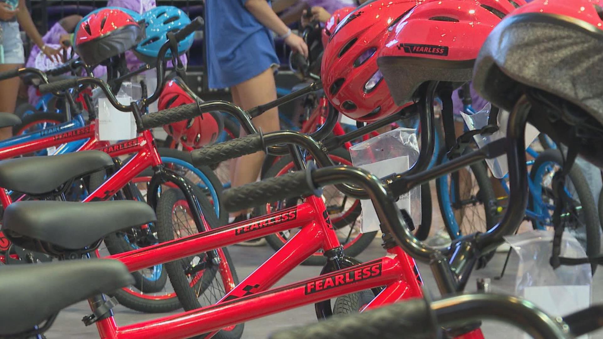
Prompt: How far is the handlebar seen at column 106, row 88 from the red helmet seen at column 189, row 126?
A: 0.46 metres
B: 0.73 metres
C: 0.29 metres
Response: A: 0.46 metres

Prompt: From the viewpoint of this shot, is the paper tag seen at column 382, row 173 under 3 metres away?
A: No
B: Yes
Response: B: Yes

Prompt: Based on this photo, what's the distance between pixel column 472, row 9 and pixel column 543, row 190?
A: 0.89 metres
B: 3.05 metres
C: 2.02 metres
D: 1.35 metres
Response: D: 1.35 metres

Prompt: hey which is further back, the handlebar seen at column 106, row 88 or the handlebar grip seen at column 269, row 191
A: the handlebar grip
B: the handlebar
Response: B: the handlebar

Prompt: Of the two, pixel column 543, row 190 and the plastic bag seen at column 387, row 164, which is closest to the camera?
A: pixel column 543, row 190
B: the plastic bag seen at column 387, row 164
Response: B: the plastic bag seen at column 387, row 164

